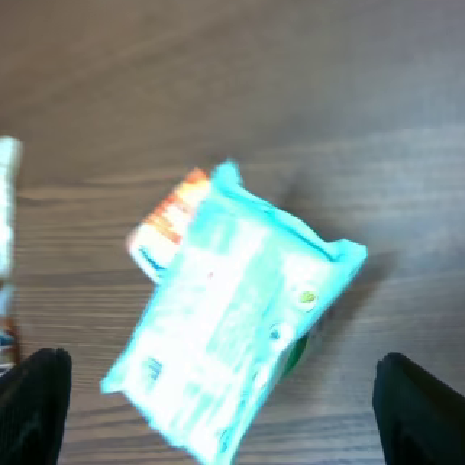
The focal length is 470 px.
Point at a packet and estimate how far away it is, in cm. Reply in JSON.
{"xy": [255, 277], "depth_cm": 20.1}
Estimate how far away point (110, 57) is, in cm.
37.4
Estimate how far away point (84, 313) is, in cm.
36.1
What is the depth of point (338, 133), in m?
0.299
